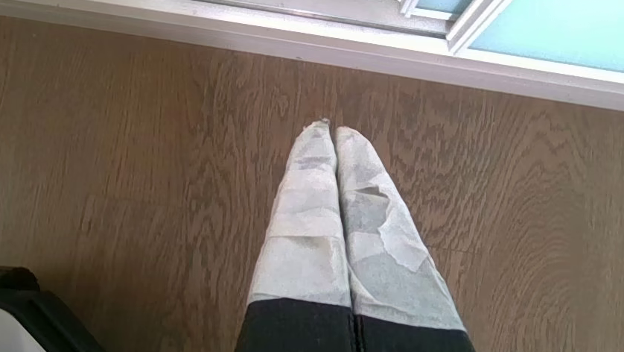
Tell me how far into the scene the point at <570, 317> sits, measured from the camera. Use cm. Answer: ~63.1 centimeters.
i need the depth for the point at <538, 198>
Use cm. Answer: ~63.9 centimeters.
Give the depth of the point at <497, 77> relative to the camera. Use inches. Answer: ~24.3 inches.
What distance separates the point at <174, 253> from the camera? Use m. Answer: ~0.605 meters.
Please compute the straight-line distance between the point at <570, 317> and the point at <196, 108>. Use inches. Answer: ~21.7 inches.
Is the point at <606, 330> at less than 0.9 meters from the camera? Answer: Yep.
